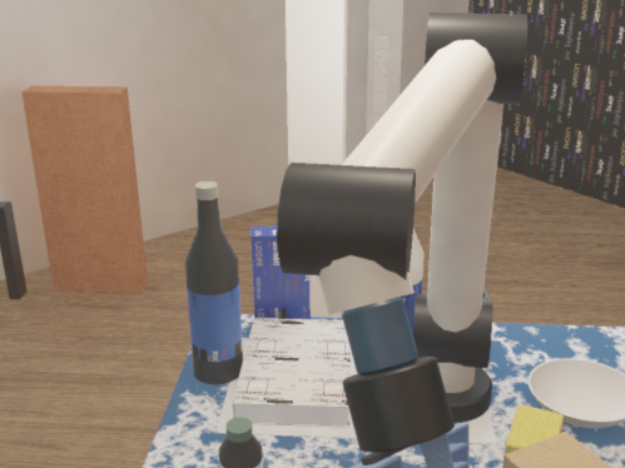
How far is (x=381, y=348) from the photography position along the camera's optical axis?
0.620 meters

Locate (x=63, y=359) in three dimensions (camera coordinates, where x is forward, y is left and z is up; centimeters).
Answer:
(268.1, 85.0, -42.9)

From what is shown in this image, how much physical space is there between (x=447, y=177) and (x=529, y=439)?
34.9 centimetres

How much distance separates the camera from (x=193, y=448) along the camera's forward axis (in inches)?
40.73

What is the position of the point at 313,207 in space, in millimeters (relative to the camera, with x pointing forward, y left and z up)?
(616, -1, 21)

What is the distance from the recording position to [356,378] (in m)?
0.626

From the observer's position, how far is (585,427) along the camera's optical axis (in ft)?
3.454

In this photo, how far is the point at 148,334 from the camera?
2830mm

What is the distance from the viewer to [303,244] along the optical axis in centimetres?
62.1

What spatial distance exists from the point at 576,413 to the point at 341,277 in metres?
0.622

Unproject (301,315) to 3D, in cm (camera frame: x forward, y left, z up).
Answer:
(130.9, 1.9, -13.6)

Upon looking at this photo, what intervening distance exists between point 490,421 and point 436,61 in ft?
1.746

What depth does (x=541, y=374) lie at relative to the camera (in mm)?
1142

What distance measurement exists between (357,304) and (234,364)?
1.931 feet

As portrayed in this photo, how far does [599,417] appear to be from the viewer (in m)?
1.086

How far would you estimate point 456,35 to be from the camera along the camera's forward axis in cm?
82.6
